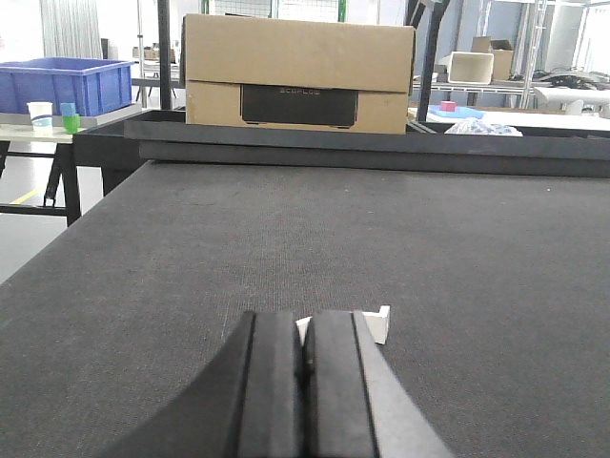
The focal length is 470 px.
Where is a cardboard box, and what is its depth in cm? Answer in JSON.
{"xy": [296, 72], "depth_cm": 93.1}
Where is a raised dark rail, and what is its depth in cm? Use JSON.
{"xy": [381, 147], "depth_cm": 95.2}
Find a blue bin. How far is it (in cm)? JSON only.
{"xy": [67, 85], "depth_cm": 141.6}
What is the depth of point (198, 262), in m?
0.528
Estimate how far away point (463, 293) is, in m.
0.491
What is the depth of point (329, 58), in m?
0.928
